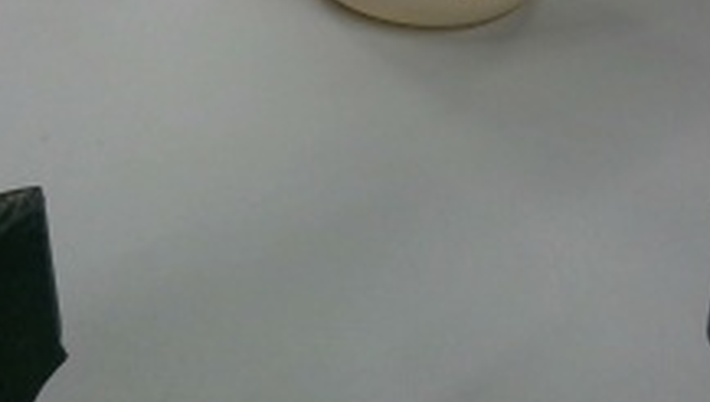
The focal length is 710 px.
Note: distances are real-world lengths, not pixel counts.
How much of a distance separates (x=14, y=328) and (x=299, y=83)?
0.566ft

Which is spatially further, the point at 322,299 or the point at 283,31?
the point at 283,31

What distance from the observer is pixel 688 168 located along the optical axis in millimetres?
230

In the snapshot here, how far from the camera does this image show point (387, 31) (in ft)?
0.883

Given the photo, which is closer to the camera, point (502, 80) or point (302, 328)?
point (302, 328)

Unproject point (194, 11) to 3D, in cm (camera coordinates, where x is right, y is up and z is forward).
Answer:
(-6.2, 7.3, 26.8)

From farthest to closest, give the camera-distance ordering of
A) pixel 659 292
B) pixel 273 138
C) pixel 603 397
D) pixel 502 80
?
pixel 502 80, pixel 273 138, pixel 659 292, pixel 603 397

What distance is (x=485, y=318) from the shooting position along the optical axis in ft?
0.606

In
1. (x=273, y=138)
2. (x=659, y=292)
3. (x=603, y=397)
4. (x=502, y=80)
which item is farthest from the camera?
(x=502, y=80)

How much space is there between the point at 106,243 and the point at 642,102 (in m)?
0.185

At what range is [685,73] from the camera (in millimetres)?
265

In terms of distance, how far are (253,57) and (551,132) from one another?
0.348 ft

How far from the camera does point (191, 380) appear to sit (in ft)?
0.545

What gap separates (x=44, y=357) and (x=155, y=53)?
0.179 m

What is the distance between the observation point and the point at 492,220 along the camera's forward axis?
208mm

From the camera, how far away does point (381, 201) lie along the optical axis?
209 millimetres

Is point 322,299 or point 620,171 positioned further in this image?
point 620,171

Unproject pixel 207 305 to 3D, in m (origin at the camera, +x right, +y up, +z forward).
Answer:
(-0.037, -0.026, 0.180)

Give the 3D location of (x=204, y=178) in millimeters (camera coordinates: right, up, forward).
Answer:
(-45, 7, 210)

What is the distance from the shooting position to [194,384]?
166 mm

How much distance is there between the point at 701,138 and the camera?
9.45 inches

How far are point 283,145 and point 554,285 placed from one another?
0.297 ft

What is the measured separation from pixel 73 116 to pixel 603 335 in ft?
0.557
